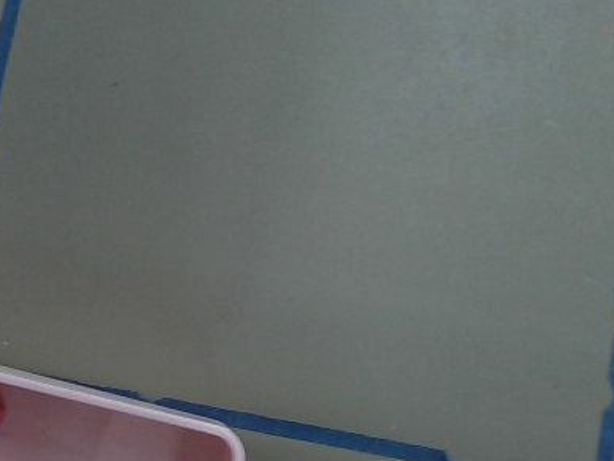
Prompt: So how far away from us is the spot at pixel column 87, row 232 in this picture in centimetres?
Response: 43.6 centimetres

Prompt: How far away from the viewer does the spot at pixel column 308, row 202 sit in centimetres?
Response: 44.4 centimetres

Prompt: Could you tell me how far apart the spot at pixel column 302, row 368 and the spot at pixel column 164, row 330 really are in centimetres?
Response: 8.5 centimetres

